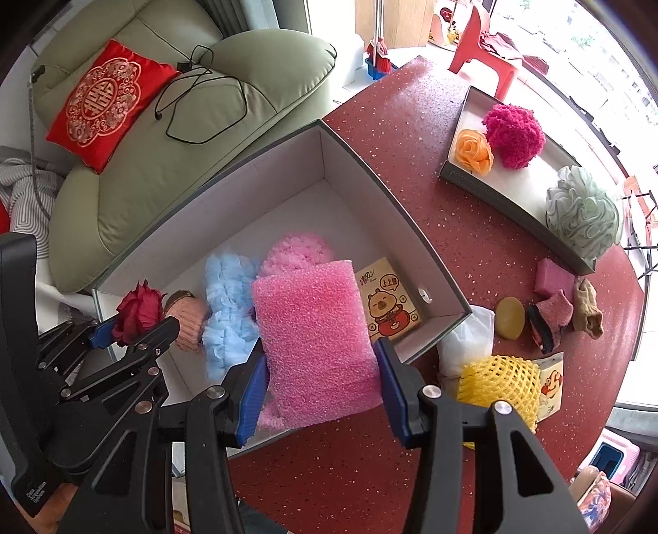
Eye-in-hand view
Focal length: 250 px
Where along the depth axis is the spot at pixel (x=305, y=196), counting from the camera? -> The spot at pixel (x=305, y=196) appears at a camera distance of 28.3 cm.
In three-dimensional space, how far apart are the spot at pixel (x=269, y=448) and the spot at pixel (x=431, y=398)? -> Measured point to point, the spot at pixel (x=269, y=448) and the spot at pixel (x=431, y=398) are 24.7 cm apart.
Which is at a greater distance from the camera, the spot at pixel (x=431, y=398) or the spot at pixel (x=179, y=206)? -> Between the spot at pixel (x=431, y=398) and the spot at pixel (x=179, y=206), the greater distance from the camera belongs to the spot at pixel (x=179, y=206).
From this vantage point, how far off is the spot at pixel (x=501, y=128)? -> The z-distance from the camera to the spot at pixel (x=501, y=128) is 22.7 cm.
depth from camera for the spot at pixel (x=341, y=496) -> The spot at pixel (x=341, y=496) lies at roughly 21.9 cm from the camera.
